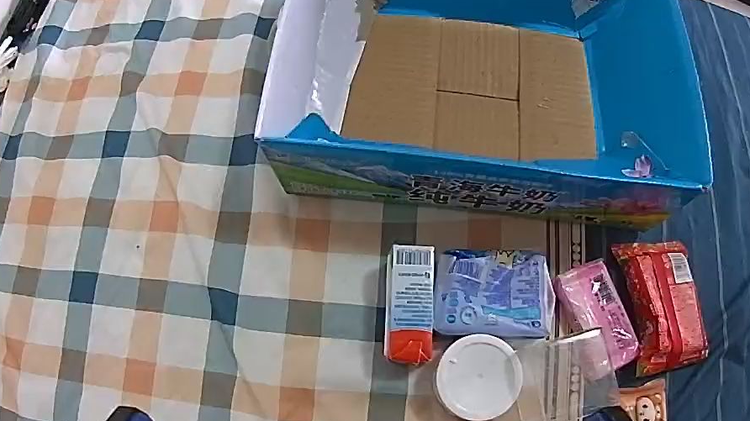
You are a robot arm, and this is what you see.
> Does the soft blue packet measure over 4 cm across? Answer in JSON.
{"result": true}
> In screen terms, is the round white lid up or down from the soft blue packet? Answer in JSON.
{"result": "down"}
